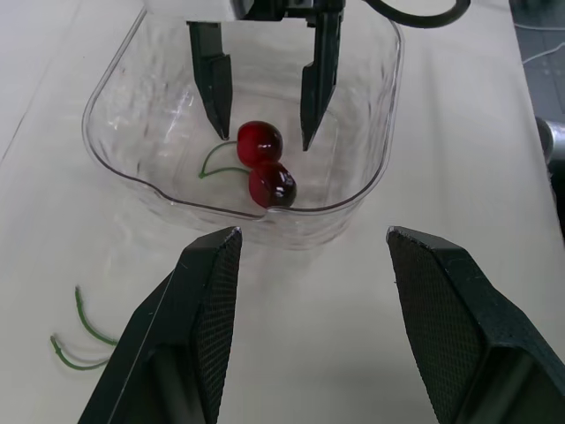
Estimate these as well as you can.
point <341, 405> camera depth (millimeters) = 165
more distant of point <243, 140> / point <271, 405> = point <243, 140>
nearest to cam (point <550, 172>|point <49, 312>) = point <49, 312>
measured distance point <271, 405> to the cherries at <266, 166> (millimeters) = 132
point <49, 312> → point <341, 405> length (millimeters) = 170
